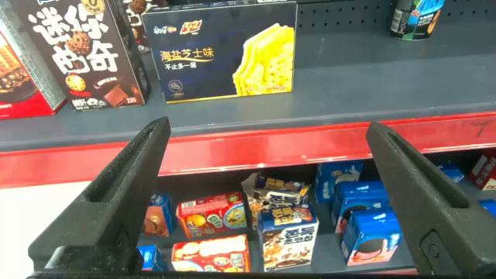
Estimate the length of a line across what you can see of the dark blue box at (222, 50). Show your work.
True span ~ 15.0 cm
Endpoints: (153, 57), (294, 44)
Apparent span = sqrt((294 - 153)**2 + (57 - 44)**2) = 142 px
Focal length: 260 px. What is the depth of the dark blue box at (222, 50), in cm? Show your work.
Distance from the camera = focal length * true span / apparent span = 260 * 15.0 / 142 = 27.5 cm
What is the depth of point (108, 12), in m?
0.24
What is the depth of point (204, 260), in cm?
49.4
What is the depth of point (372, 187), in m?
0.54
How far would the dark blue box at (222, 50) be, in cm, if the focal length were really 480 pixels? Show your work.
Distance from the camera = focal length * true span / apparent span = 480 * 15.0 / 142 = 50.7 cm
